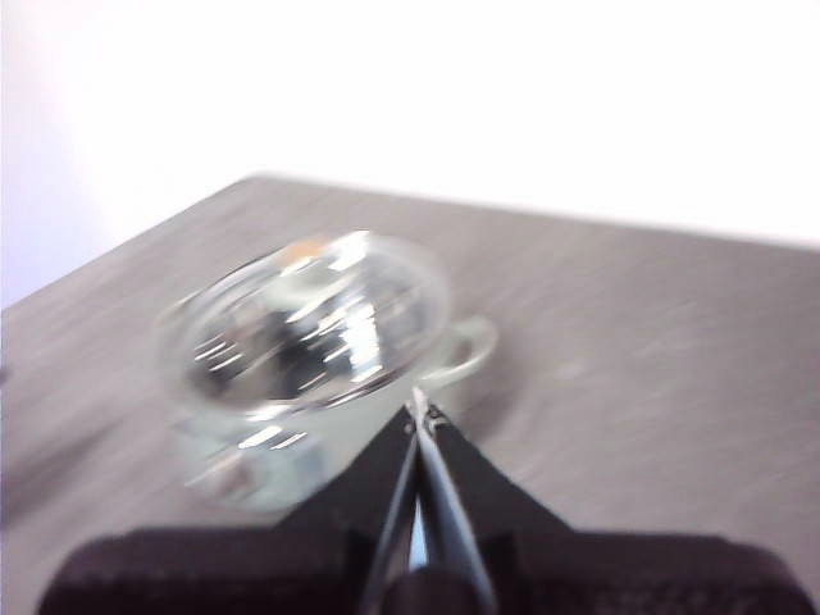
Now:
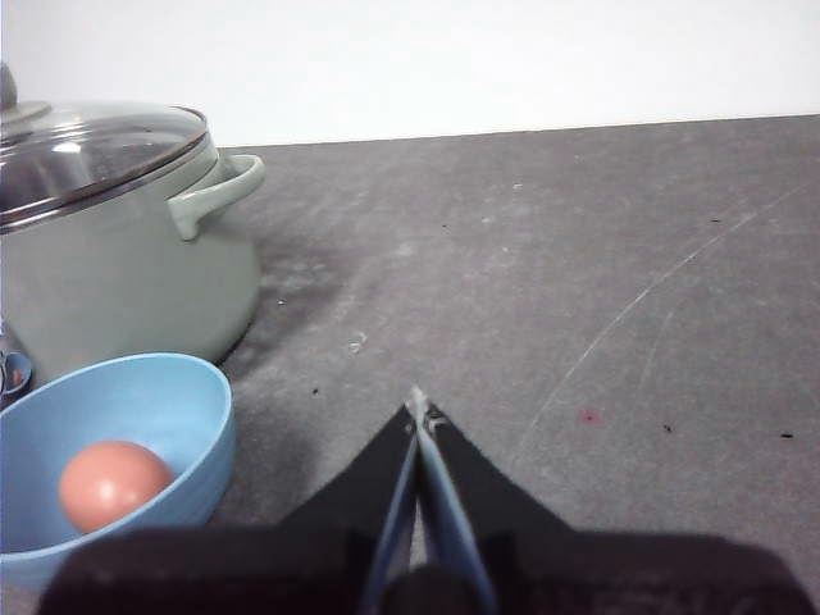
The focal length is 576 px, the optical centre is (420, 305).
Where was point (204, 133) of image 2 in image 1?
[444, 307]
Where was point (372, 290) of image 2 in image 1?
[545, 411]
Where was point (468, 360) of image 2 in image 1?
[624, 512]
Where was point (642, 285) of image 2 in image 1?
[786, 465]
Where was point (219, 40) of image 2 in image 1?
[426, 113]
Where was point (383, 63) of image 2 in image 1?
[570, 150]
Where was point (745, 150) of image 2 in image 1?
out of view
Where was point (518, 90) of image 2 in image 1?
[698, 190]
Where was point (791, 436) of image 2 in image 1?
out of view
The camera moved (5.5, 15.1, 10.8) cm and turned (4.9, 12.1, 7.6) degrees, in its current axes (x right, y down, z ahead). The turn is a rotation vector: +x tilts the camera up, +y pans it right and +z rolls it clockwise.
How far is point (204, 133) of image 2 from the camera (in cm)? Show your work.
In image 1: (444, 307)
Lens distortion: small
Corrected for the turn = (444, 307) rotated by (-4.9, -12.1, -7.6) degrees = (325, 362)
Parallax in y = 362 − 133 = 229 px
Pixels from centre = 362 − 305 = 57 px
Depth = (focal length × move down − pixels from centre × move ahead) / parallax = (576 × 15.1 − 57 × 10.8) / 229 = (8697.6 − 615.6) / 229 = 8082 / 229 = 35.3 cm
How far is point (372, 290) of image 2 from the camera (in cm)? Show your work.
In image 1: (545, 411)
Lens distortion: small
Corrected for the turn = (545, 411) rotated by (-4.9, -12.1, -7.6) degrees = (439, 450)
Parallax in y = 450 − 290 = 160 px
Pixels from centre = 450 − 305 = 145 px
Depth = (focal length × move down − pixels from centre × move ahead) / parallax = (576 × 15.1 − 145 × 10.8) / 160 = (8697.6 − 1566) / 160 = 7131.6 / 160 = 44.6 cm
